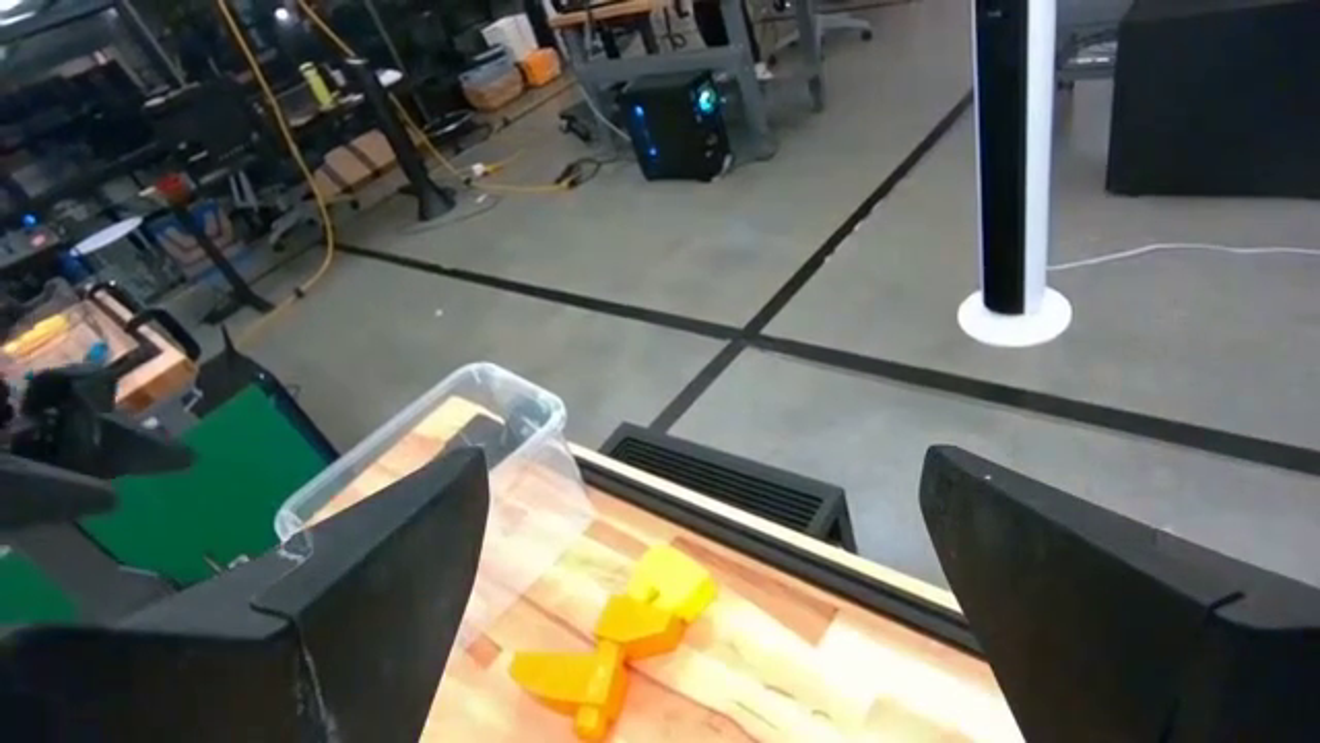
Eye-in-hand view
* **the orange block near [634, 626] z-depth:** 55.4 cm
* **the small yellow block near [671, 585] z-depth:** 57.3 cm
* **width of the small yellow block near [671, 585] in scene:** 7.2 cm
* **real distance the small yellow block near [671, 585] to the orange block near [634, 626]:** 4.6 cm
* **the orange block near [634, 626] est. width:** 4.4 cm
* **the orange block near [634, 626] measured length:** 6.5 cm
